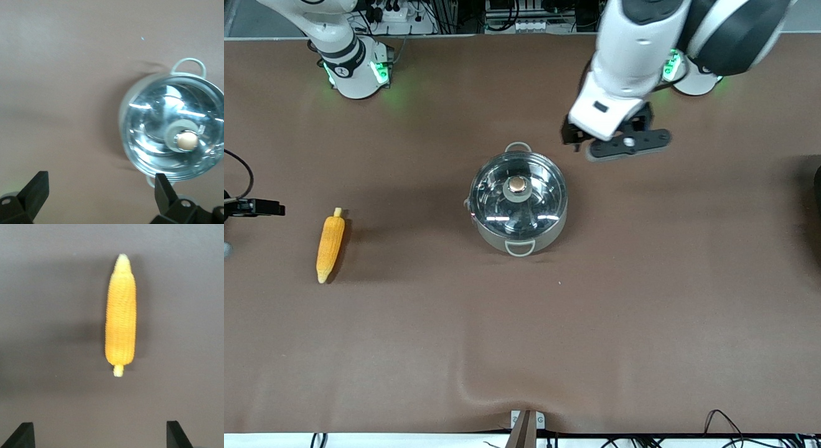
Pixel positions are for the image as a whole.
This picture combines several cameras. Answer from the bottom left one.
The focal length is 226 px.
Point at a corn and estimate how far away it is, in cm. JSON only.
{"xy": [120, 313], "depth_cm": 34.6}
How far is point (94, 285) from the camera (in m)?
0.378
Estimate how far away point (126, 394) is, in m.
0.461
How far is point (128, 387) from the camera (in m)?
0.452
